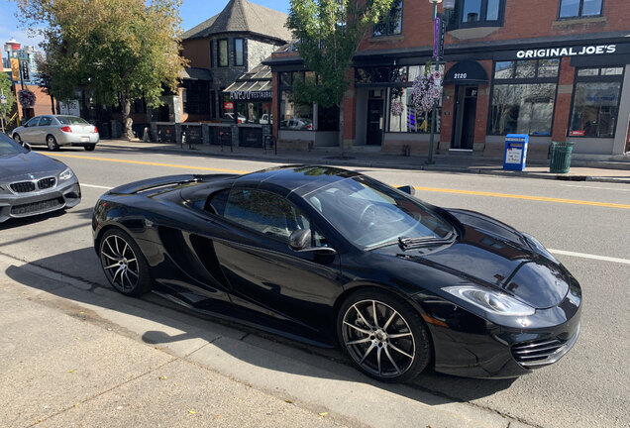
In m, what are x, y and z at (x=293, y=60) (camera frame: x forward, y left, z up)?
(24.22, 1.14, 8.22)

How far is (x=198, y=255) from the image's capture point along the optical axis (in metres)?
4.09

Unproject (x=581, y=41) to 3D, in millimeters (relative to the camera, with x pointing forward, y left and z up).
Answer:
(17172, -10169, 6584)

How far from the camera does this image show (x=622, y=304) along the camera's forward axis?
445 centimetres

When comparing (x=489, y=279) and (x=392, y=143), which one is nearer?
(x=489, y=279)

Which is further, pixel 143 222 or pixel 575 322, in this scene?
pixel 143 222

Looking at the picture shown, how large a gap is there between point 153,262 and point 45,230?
157 inches

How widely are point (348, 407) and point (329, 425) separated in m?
0.24

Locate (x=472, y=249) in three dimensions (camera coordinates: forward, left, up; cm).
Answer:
(366, -128, -29)

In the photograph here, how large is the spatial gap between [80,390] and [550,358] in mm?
3128

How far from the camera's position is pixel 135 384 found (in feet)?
10.1

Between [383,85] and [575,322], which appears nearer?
[575,322]

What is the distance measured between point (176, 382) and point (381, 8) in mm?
18767

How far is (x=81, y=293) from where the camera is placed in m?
4.75

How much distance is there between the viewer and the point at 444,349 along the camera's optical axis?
2979 mm

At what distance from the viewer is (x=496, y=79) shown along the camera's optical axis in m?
19.2

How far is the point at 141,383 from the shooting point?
3.10m

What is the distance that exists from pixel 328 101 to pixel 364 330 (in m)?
17.4

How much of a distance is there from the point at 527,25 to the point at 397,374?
1948 centimetres

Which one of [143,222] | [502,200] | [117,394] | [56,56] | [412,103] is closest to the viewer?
[117,394]

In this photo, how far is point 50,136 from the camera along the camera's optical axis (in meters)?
21.5

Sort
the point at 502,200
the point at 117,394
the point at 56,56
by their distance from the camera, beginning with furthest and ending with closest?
the point at 56,56 > the point at 502,200 > the point at 117,394

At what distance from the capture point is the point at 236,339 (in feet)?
12.5
